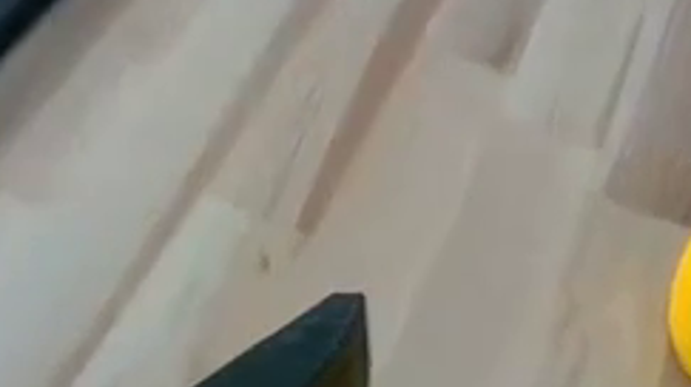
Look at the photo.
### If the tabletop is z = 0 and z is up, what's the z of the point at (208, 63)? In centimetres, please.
~0.0cm

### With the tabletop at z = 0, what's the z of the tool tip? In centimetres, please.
~18.9cm

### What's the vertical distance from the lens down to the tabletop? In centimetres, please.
~28.6cm

